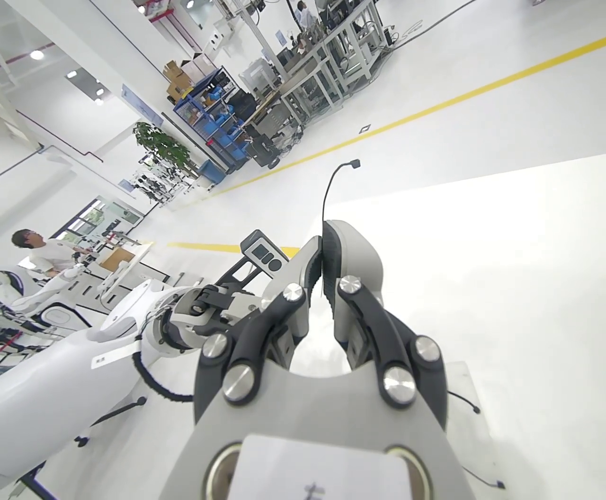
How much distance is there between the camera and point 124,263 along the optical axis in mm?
2036

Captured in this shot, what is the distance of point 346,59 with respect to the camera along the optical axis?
3.25 meters

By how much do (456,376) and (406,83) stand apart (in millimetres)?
3144

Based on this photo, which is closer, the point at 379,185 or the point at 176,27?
the point at 379,185

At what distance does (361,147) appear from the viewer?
222.9 cm

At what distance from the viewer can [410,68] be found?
8.965 ft

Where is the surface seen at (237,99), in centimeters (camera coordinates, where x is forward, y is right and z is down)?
(406.5, -162.3, -260.5)

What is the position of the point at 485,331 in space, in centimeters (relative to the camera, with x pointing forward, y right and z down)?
(23.2, 18.0, 10.8)

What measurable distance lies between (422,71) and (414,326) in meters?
3.19

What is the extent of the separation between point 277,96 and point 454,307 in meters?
4.32

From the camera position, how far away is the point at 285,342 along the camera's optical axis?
0.08 meters

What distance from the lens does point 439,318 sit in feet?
0.87

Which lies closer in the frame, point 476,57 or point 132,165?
point 476,57

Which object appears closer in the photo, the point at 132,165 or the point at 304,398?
the point at 304,398

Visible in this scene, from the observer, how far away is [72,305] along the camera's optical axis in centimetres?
231.5

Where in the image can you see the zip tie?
[356,164]

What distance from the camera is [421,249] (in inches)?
13.44

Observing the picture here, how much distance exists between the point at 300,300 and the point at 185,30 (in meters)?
7.52
